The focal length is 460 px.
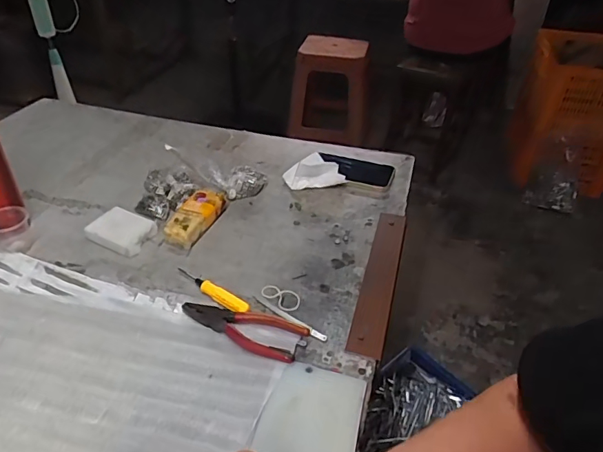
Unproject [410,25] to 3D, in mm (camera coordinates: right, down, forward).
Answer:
(357, -658, 1493)

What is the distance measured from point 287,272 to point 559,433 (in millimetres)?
354

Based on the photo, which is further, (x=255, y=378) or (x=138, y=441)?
(x=255, y=378)

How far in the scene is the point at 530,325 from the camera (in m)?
1.254

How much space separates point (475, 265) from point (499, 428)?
1110 millimetres

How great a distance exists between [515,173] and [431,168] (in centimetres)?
28.2

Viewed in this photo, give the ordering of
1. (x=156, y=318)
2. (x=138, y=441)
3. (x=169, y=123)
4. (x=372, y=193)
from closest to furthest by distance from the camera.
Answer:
(x=138, y=441)
(x=156, y=318)
(x=372, y=193)
(x=169, y=123)

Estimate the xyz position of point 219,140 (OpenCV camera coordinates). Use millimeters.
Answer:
(-152, -158, 844)

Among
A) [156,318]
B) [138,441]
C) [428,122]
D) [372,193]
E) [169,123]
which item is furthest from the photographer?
[428,122]

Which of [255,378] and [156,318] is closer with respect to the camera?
[255,378]

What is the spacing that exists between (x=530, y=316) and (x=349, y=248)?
88.0cm

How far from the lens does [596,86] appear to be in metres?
1.346

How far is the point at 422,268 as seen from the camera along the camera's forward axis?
1399 millimetres

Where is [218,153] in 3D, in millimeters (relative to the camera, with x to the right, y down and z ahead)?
(-148, -131, 817)

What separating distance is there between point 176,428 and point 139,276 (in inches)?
8.62

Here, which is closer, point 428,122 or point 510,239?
point 510,239

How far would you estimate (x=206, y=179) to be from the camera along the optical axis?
0.718 m

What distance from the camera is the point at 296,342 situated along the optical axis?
495mm

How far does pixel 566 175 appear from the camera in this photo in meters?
1.548

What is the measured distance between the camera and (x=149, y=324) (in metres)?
0.518

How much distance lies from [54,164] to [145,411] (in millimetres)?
490

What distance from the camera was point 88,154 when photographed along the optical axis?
2.564 ft

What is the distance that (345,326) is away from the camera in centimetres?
52.2
